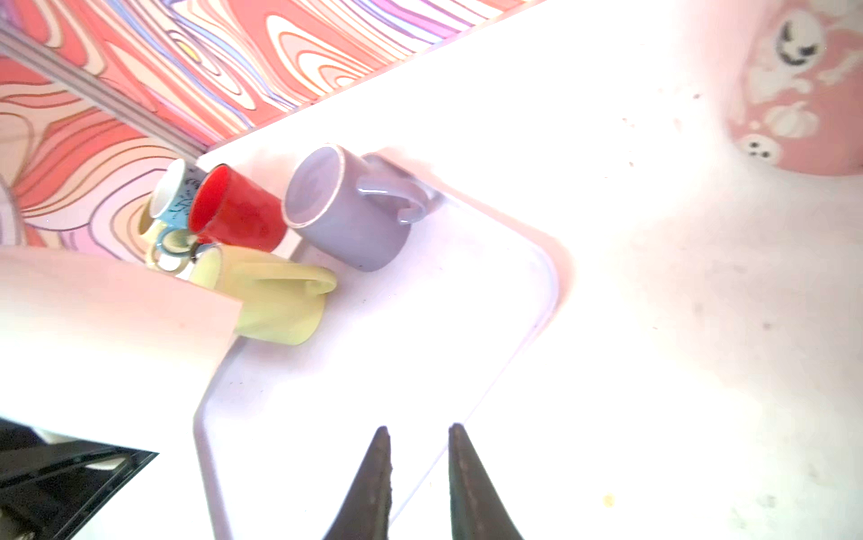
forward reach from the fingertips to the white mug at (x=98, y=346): 0.044 meters
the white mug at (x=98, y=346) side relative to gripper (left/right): Left
